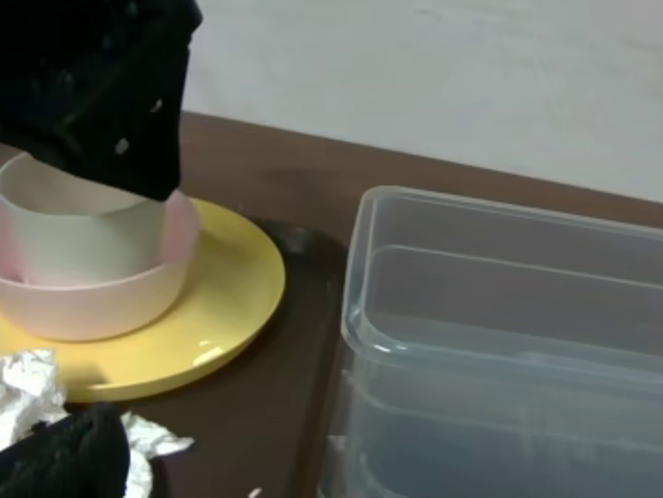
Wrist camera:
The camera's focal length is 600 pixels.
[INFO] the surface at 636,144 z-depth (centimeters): 54.5
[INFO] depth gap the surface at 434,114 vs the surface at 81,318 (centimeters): 25.6
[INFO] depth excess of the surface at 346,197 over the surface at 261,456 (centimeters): 22.4
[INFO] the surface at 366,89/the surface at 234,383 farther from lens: surface at 366,89
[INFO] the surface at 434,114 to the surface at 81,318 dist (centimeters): 37.9
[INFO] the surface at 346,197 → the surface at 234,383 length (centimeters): 22.8
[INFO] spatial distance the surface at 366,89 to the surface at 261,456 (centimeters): 38.8
